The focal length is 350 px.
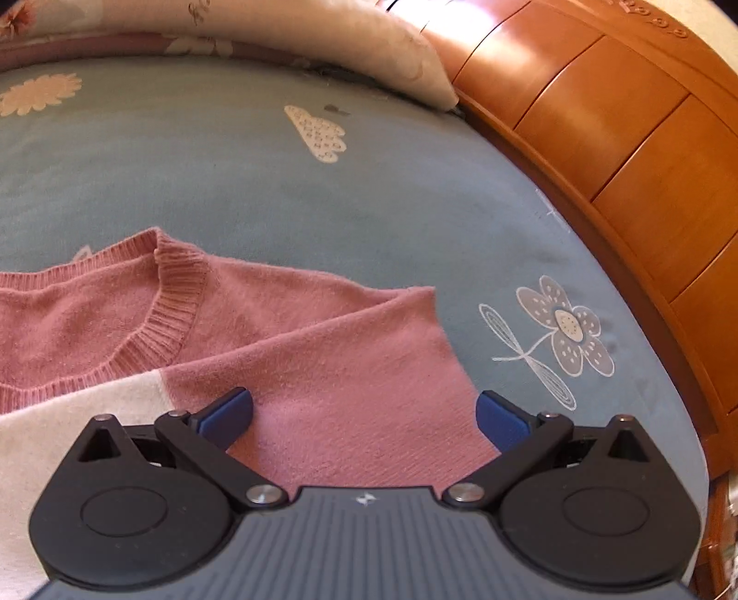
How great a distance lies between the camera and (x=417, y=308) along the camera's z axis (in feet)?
0.680

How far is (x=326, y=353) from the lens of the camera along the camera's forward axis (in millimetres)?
166

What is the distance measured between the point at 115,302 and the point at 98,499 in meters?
0.126

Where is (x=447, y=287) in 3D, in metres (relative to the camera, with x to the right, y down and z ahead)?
(0.065, -0.020, 0.268)

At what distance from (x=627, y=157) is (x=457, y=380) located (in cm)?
63.5

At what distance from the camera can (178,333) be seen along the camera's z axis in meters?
0.142

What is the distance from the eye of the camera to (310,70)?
1.730 feet

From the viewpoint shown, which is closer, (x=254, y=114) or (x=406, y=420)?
(x=406, y=420)

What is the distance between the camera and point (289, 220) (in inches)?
9.20

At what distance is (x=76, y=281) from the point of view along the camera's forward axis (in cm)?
13.1

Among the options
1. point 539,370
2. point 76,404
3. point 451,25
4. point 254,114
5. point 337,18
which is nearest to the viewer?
point 76,404

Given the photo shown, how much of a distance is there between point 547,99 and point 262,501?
0.847m

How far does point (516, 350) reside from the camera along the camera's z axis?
0.859ft

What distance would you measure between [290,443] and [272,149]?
26.3 cm

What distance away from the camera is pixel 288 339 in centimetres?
16.1

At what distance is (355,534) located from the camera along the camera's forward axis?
0.156ft

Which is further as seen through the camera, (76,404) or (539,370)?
(539,370)

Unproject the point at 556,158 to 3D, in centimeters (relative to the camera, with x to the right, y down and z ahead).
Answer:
(40.5, -32.6, 59.5)

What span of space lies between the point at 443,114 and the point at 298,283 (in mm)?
698

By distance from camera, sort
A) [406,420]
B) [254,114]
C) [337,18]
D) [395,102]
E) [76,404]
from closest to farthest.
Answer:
[76,404], [406,420], [254,114], [337,18], [395,102]

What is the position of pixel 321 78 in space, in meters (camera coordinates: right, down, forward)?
(-0.079, -0.425, 0.516)

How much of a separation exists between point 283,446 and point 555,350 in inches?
10.59

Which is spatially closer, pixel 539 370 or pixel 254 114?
pixel 539 370
